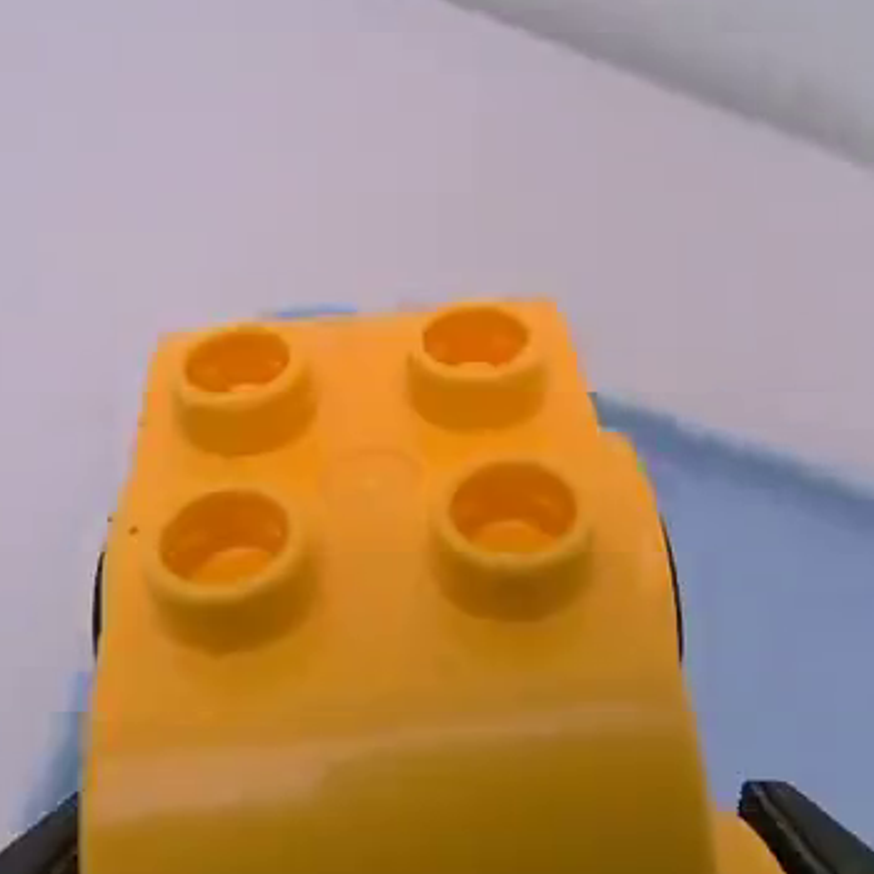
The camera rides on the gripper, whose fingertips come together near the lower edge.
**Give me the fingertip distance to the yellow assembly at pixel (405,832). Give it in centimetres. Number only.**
4.4

